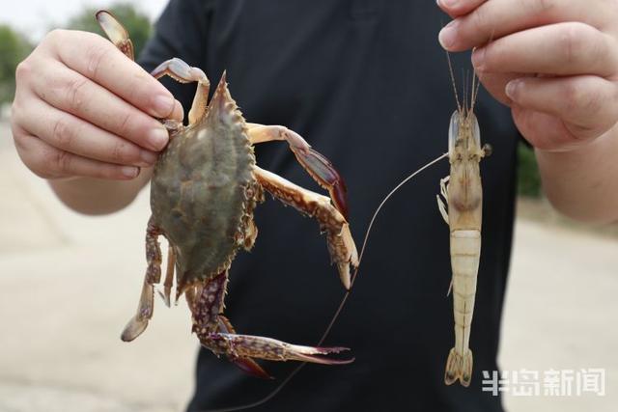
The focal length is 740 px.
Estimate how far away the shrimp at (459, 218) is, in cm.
39.1
